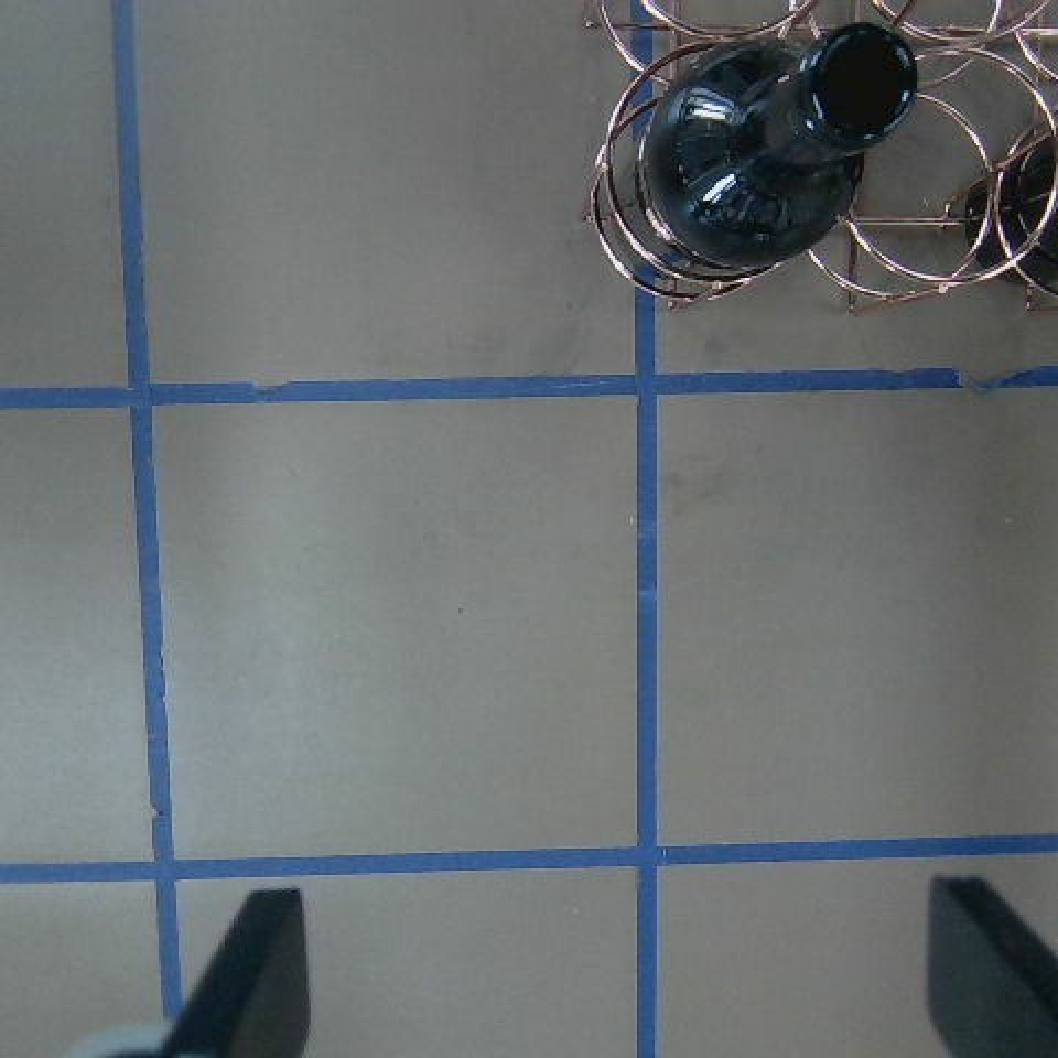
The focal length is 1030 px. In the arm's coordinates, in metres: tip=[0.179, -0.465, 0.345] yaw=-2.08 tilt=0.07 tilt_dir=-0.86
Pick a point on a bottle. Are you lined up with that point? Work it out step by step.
Bottle: at (757, 142)
Spot straight below the gripper: (543, 615)
Error right in the image ≈ 0.061 m
Error up in the image ≈ 0.162 m
Image right, in the arm's axes = (cos(yaw), sin(yaw)) = (cos(-2.08), sin(-2.08)) = (-0.487, -0.873)
Image up, in the arm's axes = (-sin(yaw), cos(yaw)) = (0.873, -0.487)
Move = error right × image right + error up × image up = 0.061 × (-0.487, -0.873) + 0.162 × (0.873, -0.487) = (0.112, -0.132) m
Goal = tip + move = (0.179, -0.465) + (0.112, -0.132) = (0.291, -0.597) m
Length of the move = √(0.112² + (-0.132)²) = 0.173 m
Lined up (within 0.02 m)? 0.173 ≥ 0.02, so no
